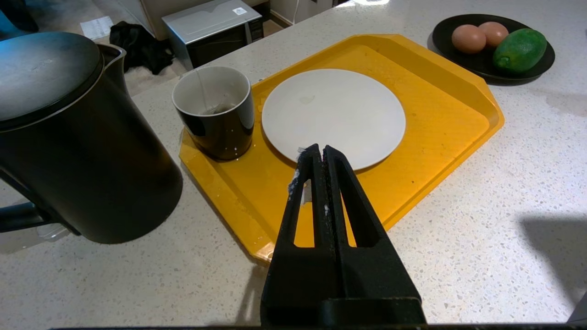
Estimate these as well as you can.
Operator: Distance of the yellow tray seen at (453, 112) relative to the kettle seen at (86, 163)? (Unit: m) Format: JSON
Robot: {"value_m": 0.472}
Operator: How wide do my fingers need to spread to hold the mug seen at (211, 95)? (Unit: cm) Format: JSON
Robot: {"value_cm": 8.3}
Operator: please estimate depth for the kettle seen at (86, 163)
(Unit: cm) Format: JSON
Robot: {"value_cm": 25.2}
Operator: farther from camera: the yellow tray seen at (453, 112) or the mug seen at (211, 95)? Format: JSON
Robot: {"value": "yellow tray"}
